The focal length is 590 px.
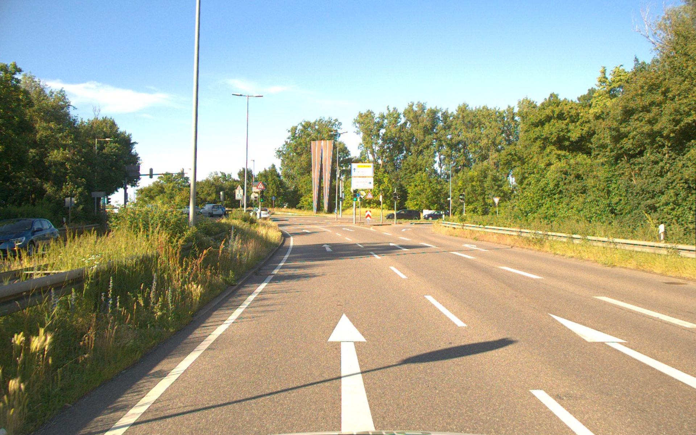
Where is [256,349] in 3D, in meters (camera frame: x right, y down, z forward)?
(-1.09, 1.44, 6.52)

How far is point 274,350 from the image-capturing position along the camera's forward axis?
649cm

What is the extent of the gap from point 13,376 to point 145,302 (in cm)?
284

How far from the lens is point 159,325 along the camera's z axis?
7410mm

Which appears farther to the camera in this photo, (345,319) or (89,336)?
(345,319)

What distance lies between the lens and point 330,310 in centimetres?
911

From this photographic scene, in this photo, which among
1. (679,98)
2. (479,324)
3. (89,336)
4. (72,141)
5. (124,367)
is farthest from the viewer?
(72,141)

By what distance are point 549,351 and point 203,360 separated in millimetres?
3811

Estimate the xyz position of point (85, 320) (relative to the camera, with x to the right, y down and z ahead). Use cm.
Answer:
(-313, 119, 682)

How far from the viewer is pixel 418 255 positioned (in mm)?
20254

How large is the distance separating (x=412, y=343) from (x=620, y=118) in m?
19.8

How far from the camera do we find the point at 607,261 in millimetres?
18009

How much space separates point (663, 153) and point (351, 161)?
39136mm

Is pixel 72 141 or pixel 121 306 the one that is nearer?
pixel 121 306

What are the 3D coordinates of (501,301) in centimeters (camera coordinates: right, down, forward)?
(254, 144, 1008)

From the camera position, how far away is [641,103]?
21.7 metres

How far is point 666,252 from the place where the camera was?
50.1 feet

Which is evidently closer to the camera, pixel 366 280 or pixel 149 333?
pixel 149 333

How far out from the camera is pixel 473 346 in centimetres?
673

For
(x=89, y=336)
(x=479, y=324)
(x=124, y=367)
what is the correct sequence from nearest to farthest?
(x=124, y=367), (x=89, y=336), (x=479, y=324)

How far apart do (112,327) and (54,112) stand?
44907mm

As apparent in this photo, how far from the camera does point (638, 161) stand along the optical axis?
75.4 ft

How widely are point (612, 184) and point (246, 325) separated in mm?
22348
